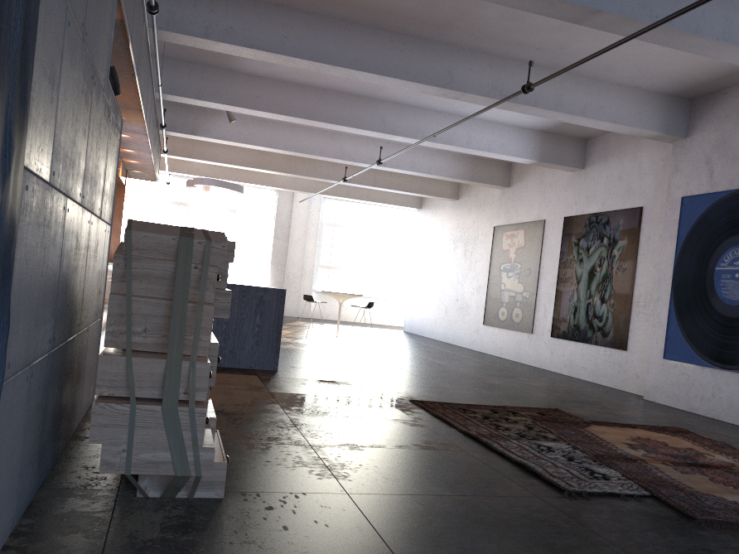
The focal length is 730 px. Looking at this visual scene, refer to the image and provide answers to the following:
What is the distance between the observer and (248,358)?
8.56 meters

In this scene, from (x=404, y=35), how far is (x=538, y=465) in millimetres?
5483

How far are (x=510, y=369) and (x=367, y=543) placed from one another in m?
9.22

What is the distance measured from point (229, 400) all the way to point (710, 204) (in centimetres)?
621

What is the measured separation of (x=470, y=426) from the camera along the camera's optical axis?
5987 mm

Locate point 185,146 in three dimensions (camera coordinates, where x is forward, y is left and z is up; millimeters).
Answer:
(16262, 3960, 2795)

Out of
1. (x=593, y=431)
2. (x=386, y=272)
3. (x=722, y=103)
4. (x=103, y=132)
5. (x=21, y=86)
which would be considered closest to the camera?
(x=21, y=86)

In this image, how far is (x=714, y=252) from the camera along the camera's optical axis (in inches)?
338

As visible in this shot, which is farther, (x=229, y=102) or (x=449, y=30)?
(x=229, y=102)

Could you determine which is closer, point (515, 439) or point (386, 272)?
point (515, 439)

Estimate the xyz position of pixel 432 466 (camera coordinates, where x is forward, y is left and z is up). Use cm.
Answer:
(454, -39, -119)

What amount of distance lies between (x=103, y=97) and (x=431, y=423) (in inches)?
138

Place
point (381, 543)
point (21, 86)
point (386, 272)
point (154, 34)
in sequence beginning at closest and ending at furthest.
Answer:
point (21, 86) → point (381, 543) → point (154, 34) → point (386, 272)

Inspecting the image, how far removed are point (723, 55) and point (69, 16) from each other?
5581mm

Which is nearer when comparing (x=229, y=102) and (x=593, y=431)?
(x=593, y=431)

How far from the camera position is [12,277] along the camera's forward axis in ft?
7.96

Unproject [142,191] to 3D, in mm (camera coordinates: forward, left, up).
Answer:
(21367, 6414, 2400)

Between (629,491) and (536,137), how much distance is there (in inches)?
338

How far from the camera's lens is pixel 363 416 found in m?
6.14

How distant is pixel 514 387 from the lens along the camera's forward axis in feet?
30.6

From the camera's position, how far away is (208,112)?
1355cm

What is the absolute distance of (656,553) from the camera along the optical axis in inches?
127

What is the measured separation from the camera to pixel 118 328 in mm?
3440
